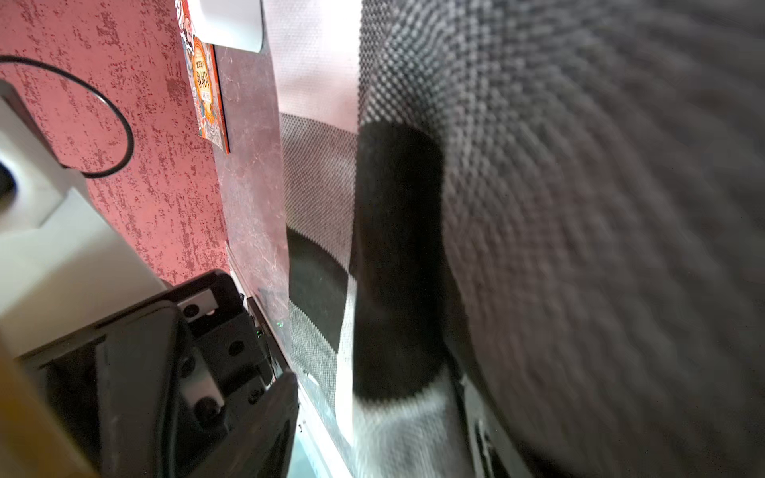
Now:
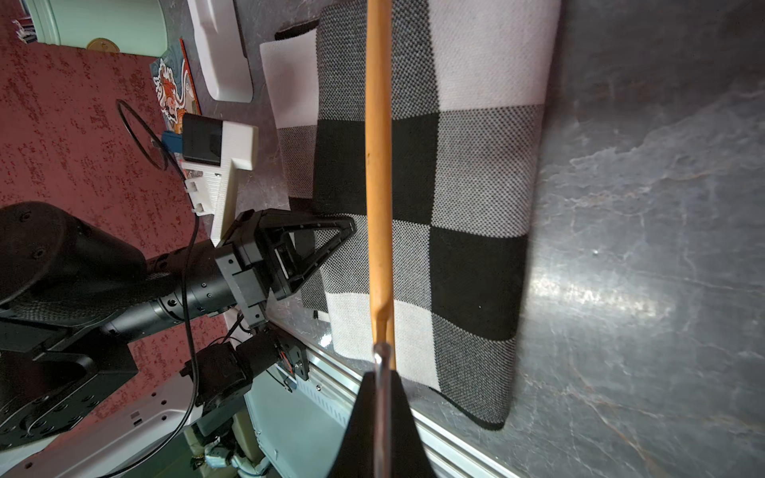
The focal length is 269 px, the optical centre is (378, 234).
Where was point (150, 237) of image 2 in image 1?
[163, 187]
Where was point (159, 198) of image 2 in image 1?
[176, 145]
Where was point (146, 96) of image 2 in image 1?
[167, 11]
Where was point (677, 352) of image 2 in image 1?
out of view
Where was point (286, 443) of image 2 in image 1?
hidden
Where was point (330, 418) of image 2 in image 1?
[312, 461]
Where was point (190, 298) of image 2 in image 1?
moved
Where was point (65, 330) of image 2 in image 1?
moved
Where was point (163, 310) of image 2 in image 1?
moved
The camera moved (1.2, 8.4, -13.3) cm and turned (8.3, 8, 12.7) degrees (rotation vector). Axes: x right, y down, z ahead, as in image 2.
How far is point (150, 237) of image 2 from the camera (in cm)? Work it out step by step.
Same point in image 1: (163, 187)
Lens distortion: small
Without the rotation = (163, 187) rotated by (-8.3, -8, -12.7) degrees = (92, 282)
Parallax in x = 92 − 150 = -58 px
Pixels from centre = 92 − 378 = -286 px
Depth = (focal length × move right − pixels from centre × move ahead) ÷ parallax = (269 × 1.2 − (-286) × (-13.3)) ÷ (-58) = (322.8 − 3803.8) ÷ (-58) = -3481 ÷ (-58) = 60.0 cm
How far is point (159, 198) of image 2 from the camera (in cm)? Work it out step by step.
Same point in image 1: (176, 145)
Lens distortion: small
Without the rotation = (176, 145) rotated by (-8.3, -8, -12.7) degrees = (104, 233)
Parallax in x = 104 − 159 = -55 px
Pixels from centre = 104 − 378 = -274 px
Depth = (focal length × move right − pixels from centre × move ahead) ÷ parallax = (269 × 1.2 − (-274) × (-13.3)) ÷ (-55) = (322.8 − 3644.2) ÷ (-55) = -3321.4 ÷ (-55) = 60.4 cm
